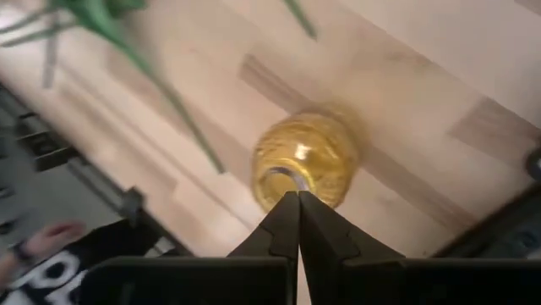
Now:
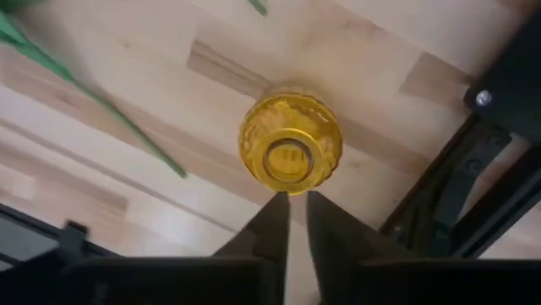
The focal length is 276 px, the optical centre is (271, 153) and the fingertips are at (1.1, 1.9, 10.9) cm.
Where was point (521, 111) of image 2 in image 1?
out of view
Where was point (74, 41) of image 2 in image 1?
[157, 44]
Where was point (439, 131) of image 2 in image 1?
[491, 189]
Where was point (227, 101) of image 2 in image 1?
[267, 113]
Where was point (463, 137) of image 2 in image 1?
[521, 204]
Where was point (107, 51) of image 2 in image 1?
[179, 55]
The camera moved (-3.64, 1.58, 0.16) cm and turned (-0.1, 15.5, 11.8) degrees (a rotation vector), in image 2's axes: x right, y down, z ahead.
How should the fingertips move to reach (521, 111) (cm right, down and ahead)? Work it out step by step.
Same point in image 1: out of view, so can't triangulate
Depth ≈ 18.0 cm
Right of the camera ≈ 16.5 cm
Down from the camera ≈ -2.8 cm
Offset = (right, down, depth) - fingertips = (16.5, -2.8, 18.0) - (1.1, 1.9, 10.9) = (15.4, -4.7, 7.1) cm
Would the fingertips close on that exact spot? no
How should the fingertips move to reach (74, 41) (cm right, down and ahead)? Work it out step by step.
Same point in image 1: (157, 44)
Lens distortion: small
Without the rotation = (157, 44) rotated by (0.1, -15.5, -11.8) degrees = (30, 62)
Disparity in x = 30 - 74 = -44 px
Pixels from centre = 30 - 271 = -241 px
Depth = (focal length · move right - pixels from centre · move ahead) / disparity = (276 · (-3.64) - (-241) · 0.16) / (-44) = (-1004.64 - (-38.56)) / (-44) = -966.08 / (-44) = 22.0 cm
Right of the camera ≈ -15.9 cm
Down from the camera ≈ -9.1 cm
Offset = (right, down, depth) - fingertips = (-15.9, -9.1, 22.0) - (1.1, 1.9, 10.9) = (-17.0, -11.0, 11.1) cm
Would the fingertips close on that exact spot? no
